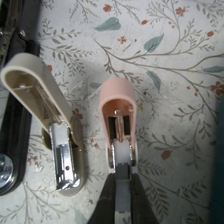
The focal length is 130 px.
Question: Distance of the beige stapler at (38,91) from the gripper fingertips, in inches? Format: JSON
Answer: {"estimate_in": 3.3}

